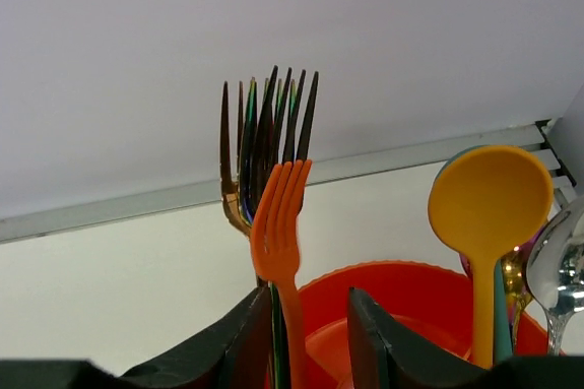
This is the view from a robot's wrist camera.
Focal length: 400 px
If you stood beside the camera facing the same way as the lens, which side is the orange-yellow spoon @ column 491, row 207 on, right or left?
Right
For someone standing across from the camera and looking straight back at it, is the orange-yellow spoon @ column 491, row 207 to the left or right of the silver spoon @ column 580, row 254?
Right
